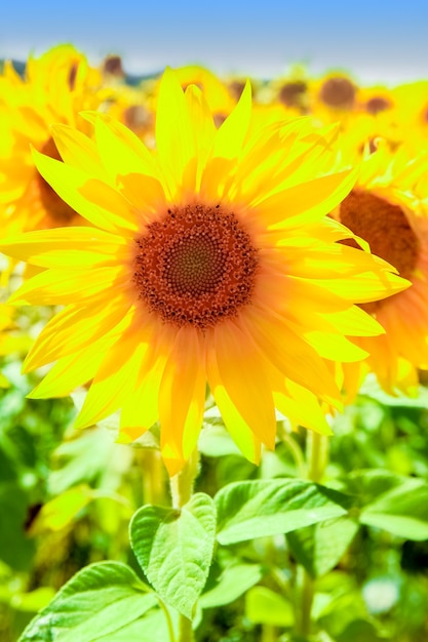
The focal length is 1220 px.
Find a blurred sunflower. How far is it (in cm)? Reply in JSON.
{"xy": [332, 96], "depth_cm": 250.3}
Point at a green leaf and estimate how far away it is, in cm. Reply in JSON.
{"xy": [273, 508], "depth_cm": 93.7}
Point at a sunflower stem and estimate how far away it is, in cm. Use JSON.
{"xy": [302, 572], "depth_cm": 115.0}
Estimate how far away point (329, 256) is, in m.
0.870
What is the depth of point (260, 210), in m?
0.882
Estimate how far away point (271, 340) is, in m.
0.912
